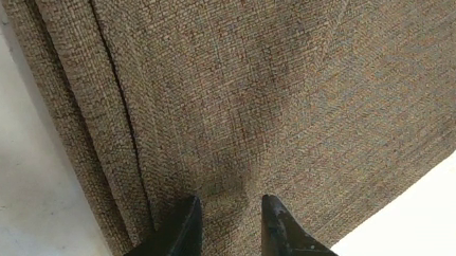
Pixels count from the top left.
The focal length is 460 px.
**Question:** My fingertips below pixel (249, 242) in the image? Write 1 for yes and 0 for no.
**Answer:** 0

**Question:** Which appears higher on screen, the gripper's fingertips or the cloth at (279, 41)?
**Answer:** the cloth at (279, 41)

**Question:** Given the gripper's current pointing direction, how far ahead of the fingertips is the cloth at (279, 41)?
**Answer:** 1.5 inches

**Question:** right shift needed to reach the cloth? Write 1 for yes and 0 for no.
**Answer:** 1

